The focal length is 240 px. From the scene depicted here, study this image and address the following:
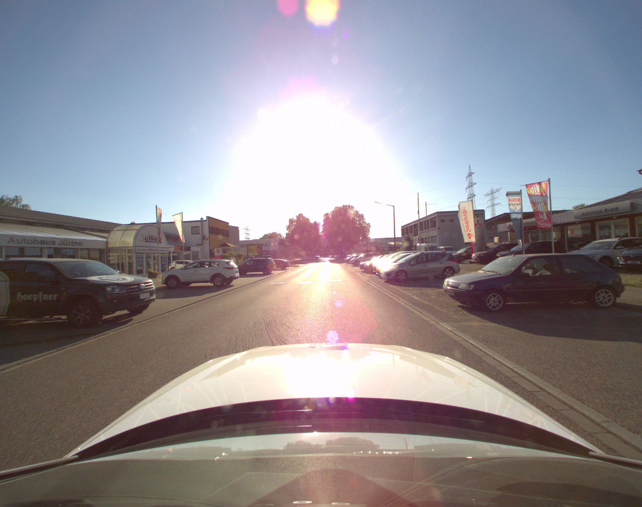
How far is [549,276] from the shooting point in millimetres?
5712

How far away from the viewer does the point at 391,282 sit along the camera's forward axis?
41.5ft

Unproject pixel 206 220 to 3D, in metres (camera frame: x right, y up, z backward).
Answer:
(-19.78, 5.11, -39.97)

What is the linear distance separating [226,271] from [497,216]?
3990 cm

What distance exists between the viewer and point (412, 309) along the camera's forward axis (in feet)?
21.9

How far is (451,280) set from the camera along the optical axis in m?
6.65

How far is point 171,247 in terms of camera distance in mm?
29594

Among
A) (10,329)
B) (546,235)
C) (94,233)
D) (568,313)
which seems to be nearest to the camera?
(568,313)

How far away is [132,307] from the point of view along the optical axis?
6900 mm

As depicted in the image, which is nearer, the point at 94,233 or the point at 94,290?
the point at 94,290

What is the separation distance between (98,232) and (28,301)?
1070 inches

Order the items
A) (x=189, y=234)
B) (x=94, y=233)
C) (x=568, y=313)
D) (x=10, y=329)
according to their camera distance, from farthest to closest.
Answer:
(x=189, y=234) > (x=94, y=233) > (x=10, y=329) > (x=568, y=313)

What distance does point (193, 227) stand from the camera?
40608 millimetres

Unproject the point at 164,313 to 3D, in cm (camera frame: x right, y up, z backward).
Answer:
(-515, -192, -766)

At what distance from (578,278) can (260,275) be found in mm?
22505

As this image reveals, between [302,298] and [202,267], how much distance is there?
28.3 feet

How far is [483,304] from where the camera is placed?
5.75 metres

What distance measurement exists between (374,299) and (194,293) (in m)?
8.83

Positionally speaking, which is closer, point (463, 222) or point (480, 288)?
point (480, 288)

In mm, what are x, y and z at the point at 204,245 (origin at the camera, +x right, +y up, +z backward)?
(-20387, 1070, -40397)

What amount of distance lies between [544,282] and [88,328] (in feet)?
37.0

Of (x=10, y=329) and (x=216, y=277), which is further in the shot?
(x=216, y=277)

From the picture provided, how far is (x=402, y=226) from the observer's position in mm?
58548
